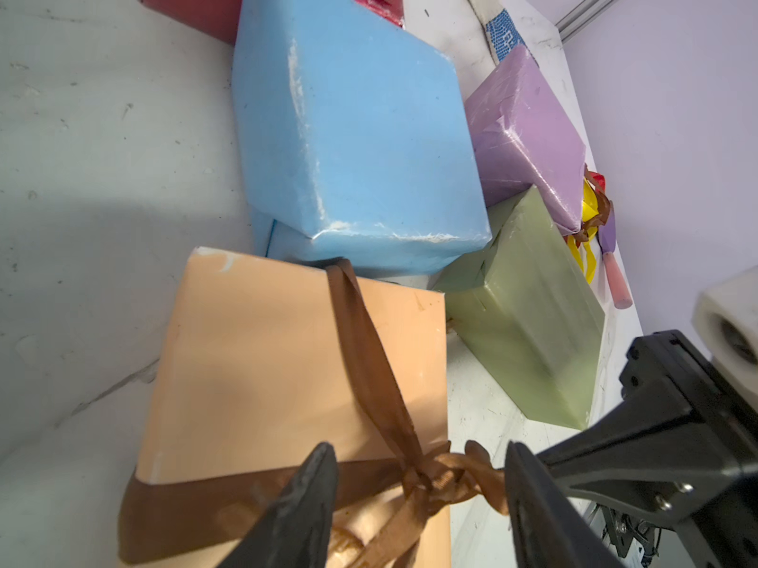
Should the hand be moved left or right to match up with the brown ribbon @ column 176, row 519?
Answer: Left.
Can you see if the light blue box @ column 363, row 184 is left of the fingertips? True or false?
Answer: True.
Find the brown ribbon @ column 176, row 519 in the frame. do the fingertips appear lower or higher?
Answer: Higher.
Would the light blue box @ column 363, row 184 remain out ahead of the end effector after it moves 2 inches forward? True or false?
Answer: True.
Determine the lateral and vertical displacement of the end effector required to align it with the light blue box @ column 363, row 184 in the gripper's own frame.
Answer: Left by 1.2 inches / up by 2.2 inches.
